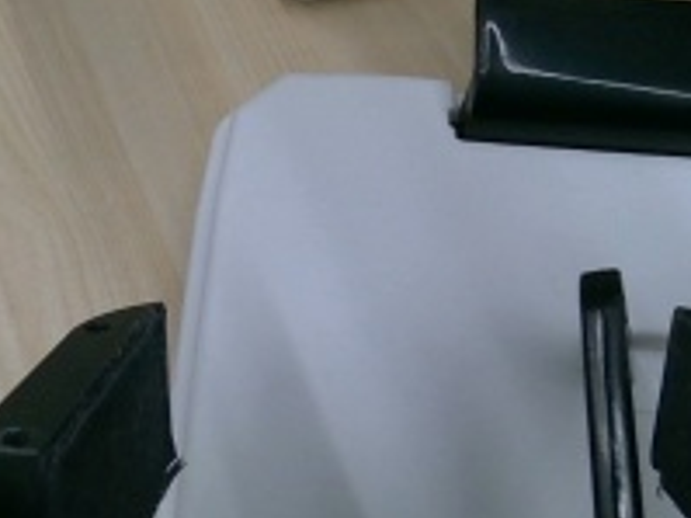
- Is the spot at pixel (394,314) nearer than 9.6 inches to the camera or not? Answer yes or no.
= Yes
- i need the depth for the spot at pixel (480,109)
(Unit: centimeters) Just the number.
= 16.9
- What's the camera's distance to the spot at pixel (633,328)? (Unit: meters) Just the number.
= 0.160
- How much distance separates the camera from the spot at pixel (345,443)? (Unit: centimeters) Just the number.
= 14.7
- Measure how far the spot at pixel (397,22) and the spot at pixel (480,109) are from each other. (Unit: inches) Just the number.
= 2.6
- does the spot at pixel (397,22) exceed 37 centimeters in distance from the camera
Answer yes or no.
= No
